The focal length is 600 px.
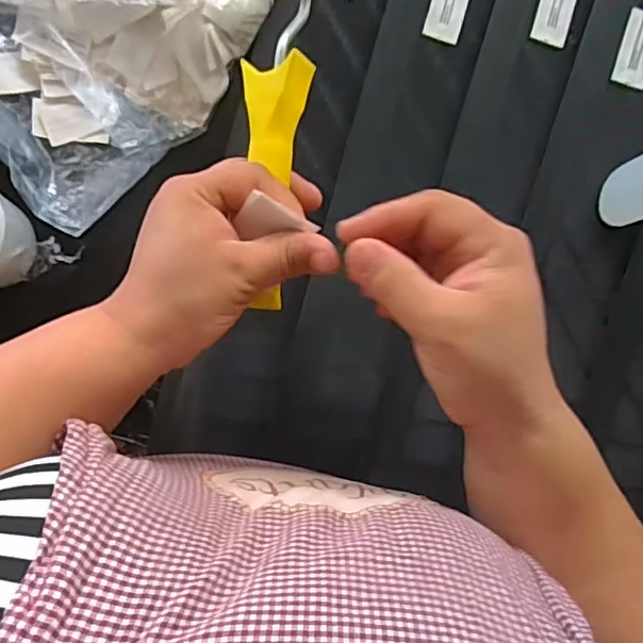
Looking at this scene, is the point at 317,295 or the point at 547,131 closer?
the point at 317,295

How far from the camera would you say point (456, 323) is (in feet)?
0.909

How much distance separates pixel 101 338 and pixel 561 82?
0.384m

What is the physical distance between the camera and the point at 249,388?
0.443 metres

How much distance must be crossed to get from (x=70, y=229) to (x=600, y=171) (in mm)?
383

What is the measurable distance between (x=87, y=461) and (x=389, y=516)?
0.141 metres

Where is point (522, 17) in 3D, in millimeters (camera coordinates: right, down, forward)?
(141, -210, 496)

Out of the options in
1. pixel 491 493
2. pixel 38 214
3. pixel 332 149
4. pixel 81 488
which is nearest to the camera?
pixel 81 488

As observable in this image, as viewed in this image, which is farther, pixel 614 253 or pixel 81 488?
pixel 614 253

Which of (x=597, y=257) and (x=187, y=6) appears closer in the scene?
(x=187, y=6)

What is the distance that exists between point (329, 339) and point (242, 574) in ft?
0.779

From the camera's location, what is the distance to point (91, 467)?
0.237m

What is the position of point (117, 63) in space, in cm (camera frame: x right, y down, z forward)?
(-13.9, -16.6, 43.6)

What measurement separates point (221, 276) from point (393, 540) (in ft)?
0.504

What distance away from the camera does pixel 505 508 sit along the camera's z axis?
0.322m

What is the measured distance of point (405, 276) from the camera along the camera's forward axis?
0.955 ft

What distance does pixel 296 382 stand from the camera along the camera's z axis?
44.1cm

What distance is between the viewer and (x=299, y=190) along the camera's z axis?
36.9 cm

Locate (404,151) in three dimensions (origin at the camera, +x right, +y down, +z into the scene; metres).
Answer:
(0.057, -0.115, 0.471)

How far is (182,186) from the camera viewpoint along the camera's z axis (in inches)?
12.47

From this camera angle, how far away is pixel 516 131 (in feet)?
1.593

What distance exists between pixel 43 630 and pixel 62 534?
0.038 meters

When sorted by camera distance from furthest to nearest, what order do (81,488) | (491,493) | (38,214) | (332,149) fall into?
1. (332,149)
2. (38,214)
3. (491,493)
4. (81,488)
